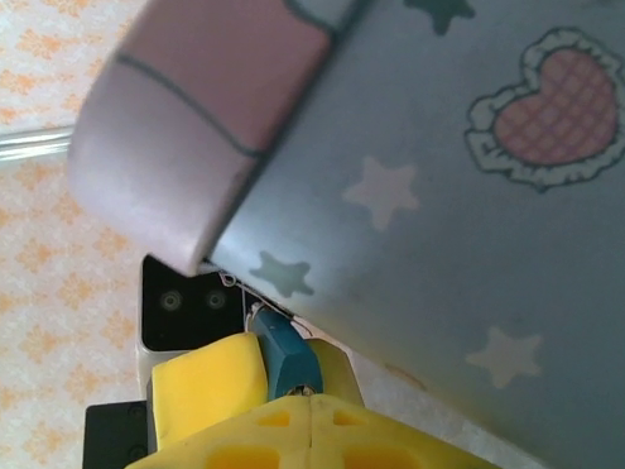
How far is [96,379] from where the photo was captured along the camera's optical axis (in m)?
0.742

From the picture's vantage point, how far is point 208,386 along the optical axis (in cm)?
11.6

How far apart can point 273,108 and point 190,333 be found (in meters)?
0.153

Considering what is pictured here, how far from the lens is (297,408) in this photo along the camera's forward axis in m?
0.083

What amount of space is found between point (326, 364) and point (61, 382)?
2.458ft

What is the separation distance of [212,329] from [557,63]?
16.8 centimetres

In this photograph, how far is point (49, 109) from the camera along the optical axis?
2.525ft

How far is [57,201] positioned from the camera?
2.675 ft

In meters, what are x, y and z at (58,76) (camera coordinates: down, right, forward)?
(-0.227, -0.364, 0.703)

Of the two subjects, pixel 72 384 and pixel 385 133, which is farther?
pixel 72 384

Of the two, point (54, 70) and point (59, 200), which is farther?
point (59, 200)

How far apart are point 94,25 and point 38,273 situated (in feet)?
1.296

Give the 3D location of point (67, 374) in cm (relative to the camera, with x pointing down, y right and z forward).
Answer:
(21.1, -36.9, 74.1)

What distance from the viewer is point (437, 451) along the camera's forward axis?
2.71 inches

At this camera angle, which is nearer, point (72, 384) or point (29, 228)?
point (72, 384)

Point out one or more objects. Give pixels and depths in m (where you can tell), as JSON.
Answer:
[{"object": "key", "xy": [301, 391]}, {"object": "tin", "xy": [511, 185], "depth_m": 0.058}, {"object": "padlock", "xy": [287, 355], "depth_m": 0.107}]

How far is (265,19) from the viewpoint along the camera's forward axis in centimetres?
5.7

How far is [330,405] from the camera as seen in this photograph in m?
0.084
